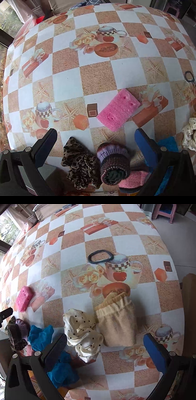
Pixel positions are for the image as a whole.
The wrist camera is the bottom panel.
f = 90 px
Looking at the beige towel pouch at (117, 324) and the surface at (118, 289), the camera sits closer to the beige towel pouch at (117, 324).
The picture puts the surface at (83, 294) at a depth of 18.5 cm.
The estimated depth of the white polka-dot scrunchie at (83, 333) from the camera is 13.5 cm.
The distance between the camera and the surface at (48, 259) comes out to 21.0 cm.
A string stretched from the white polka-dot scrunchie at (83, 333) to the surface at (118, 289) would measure 10.3 cm.
